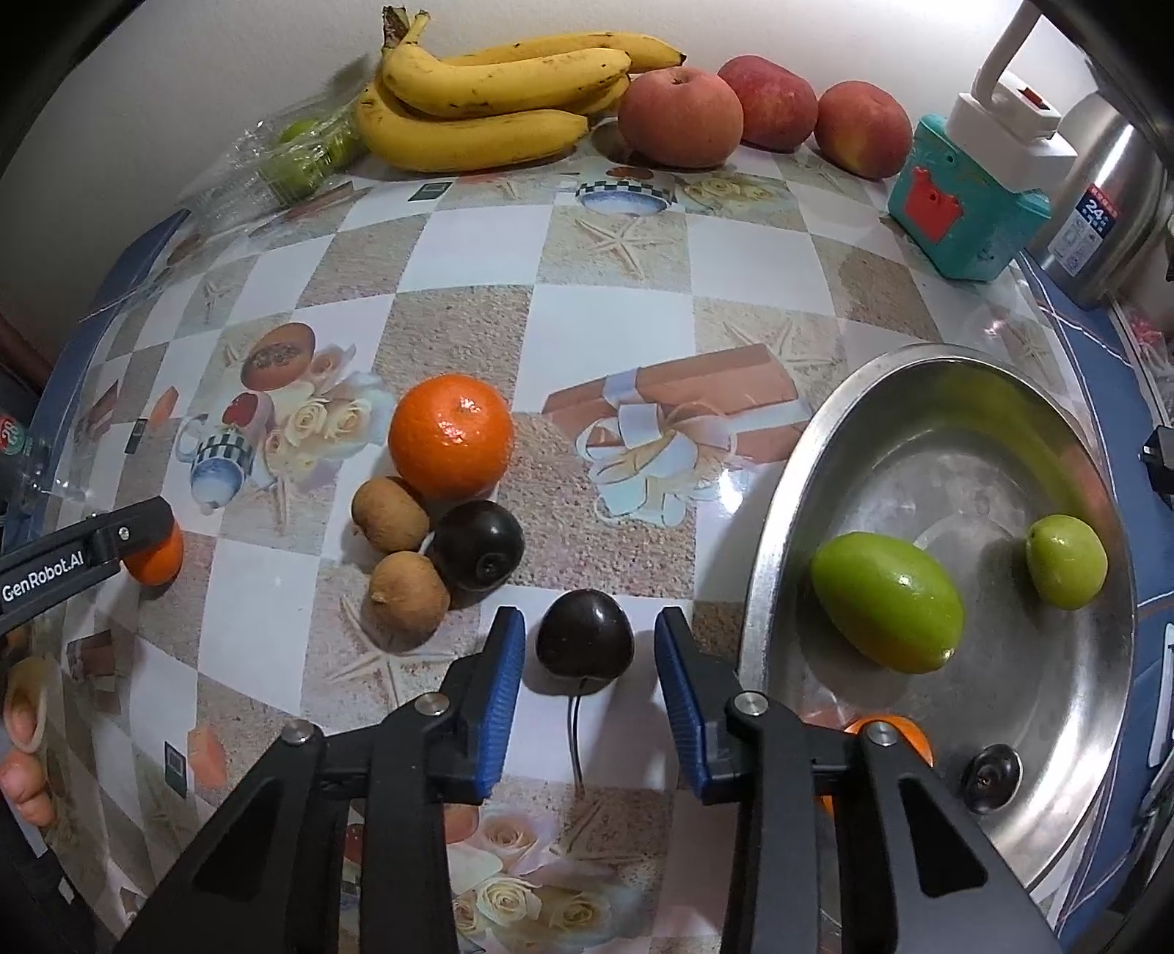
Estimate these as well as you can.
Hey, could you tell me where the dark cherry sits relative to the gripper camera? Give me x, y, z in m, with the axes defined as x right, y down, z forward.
(0.000, 0.036, 0.116)
